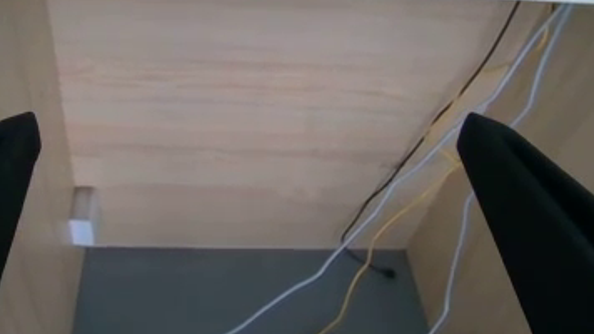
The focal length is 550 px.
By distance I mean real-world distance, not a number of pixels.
[INFO] straight-line distance the point at column 65, row 164 to the point at column 274, row 45: 16.0 inches
[INFO] depth to the point at column 65, row 164: 35.1 inches
[INFO] the point at column 416, row 169 depth estimate: 43.0 inches
[INFO] farther of the point at column 523, row 177 and the point at column 274, row 45: The point at column 274, row 45
